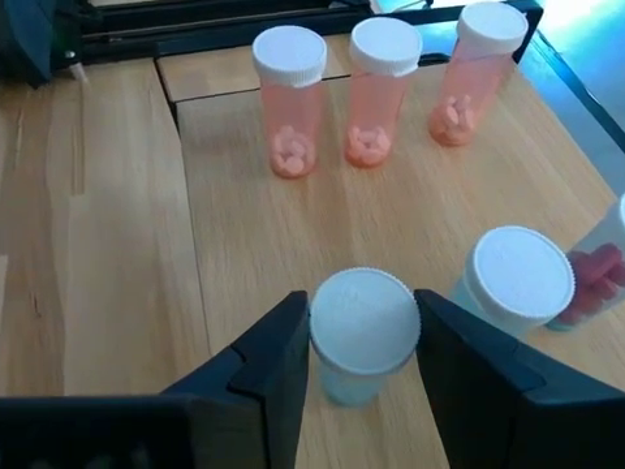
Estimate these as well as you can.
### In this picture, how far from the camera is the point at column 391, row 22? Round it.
16cm

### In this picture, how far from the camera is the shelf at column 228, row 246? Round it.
18cm

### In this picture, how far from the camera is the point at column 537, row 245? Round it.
11cm

